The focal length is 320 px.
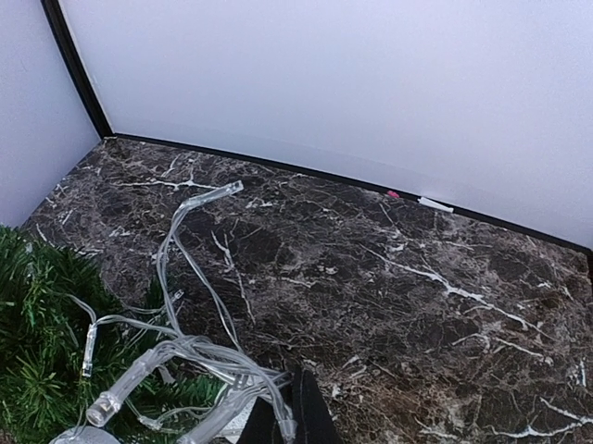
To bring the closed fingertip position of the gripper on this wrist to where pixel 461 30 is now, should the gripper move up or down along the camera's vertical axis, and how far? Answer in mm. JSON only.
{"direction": "up", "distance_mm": 292}

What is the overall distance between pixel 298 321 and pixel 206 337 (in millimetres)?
120

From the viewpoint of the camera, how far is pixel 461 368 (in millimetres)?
324

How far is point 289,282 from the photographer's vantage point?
424 millimetres

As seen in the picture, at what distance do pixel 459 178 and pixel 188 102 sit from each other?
519mm

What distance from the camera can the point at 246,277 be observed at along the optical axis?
0.434 meters

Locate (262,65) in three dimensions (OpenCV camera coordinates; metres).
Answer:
(-0.040, -0.251, 0.462)

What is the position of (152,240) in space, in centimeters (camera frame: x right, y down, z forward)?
(-22.1, 2.8, 48.7)

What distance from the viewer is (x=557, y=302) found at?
1.161ft

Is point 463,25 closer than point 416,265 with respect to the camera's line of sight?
Yes

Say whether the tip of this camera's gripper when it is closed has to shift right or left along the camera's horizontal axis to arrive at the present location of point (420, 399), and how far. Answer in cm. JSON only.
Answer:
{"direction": "right", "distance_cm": 15.4}

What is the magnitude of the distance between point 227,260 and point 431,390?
12.84 inches

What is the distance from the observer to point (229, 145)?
0.631 m

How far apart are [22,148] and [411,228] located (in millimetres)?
820

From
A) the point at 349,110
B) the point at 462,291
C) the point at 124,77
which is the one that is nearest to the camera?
the point at 462,291

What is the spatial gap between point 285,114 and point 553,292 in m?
0.532

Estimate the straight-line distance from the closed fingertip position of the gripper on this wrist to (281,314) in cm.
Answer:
30.8

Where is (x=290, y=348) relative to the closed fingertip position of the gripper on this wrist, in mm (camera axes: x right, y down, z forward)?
(3, 101, 272)

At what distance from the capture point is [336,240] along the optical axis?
46.3 centimetres

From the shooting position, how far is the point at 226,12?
407 millimetres

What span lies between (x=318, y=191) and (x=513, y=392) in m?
0.426

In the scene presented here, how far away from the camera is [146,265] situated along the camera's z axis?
45.5cm

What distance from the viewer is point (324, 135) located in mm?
521

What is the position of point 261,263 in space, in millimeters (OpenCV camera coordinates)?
(-37, 57, 446)

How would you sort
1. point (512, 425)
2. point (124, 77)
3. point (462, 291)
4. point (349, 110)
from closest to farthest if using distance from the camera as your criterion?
1. point (512, 425)
2. point (462, 291)
3. point (349, 110)
4. point (124, 77)

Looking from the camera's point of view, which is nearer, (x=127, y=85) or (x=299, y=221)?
(x=299, y=221)
